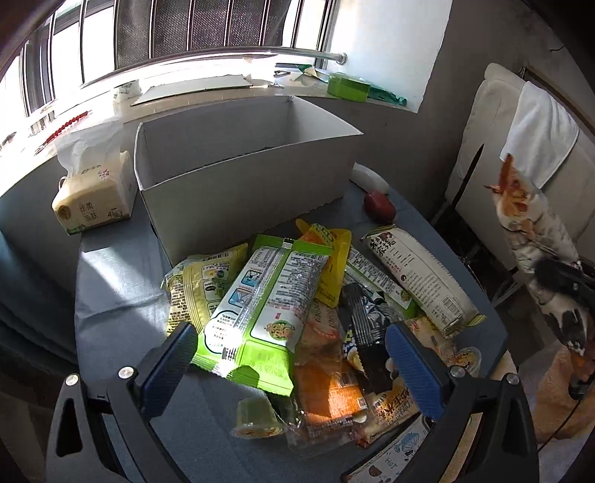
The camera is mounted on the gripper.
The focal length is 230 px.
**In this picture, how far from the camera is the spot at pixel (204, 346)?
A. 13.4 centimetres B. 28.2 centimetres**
A

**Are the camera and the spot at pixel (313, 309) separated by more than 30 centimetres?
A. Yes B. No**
B

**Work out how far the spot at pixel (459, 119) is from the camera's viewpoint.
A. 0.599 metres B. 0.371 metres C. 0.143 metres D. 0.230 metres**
A

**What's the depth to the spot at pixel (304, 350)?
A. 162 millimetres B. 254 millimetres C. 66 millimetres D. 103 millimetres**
A

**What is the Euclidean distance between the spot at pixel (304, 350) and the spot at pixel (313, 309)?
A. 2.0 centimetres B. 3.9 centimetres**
B

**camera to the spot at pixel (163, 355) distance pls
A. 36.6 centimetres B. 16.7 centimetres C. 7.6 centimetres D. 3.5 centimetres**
C

